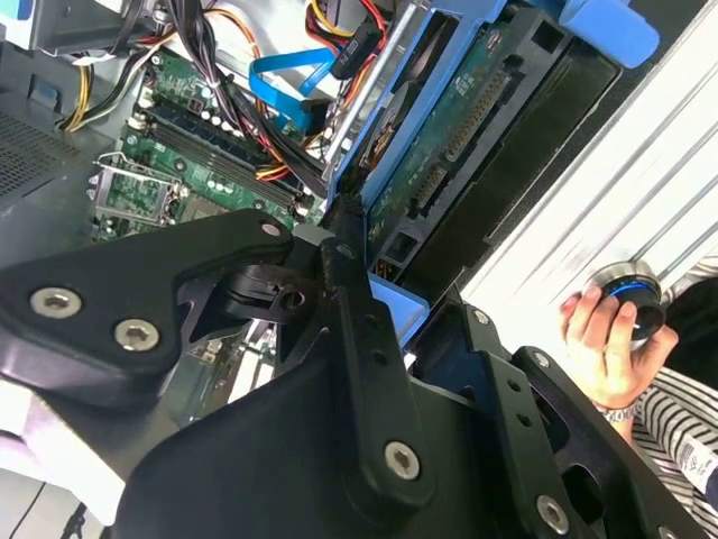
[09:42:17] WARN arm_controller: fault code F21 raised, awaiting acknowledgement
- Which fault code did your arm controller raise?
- The arm controller raised fault code F21.
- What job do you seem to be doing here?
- Working inside an open computer
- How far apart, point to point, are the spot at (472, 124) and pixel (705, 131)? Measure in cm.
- 39.7 centimeters
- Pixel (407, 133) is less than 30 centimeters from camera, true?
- yep
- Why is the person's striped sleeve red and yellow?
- It isn't; the stripes are black and white
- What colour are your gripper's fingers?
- Black
